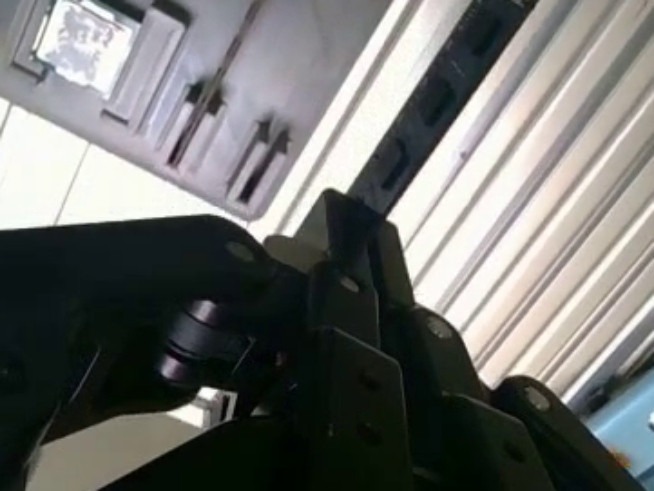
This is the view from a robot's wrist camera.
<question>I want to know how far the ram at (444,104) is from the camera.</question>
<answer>The depth is 140 millimeters.</answer>
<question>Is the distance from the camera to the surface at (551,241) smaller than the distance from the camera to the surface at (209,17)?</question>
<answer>No.</answer>
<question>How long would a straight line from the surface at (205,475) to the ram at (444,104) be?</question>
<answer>About 90 millimeters apart.</answer>
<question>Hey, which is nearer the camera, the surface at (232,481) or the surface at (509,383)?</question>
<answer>The surface at (232,481) sits closer.</answer>
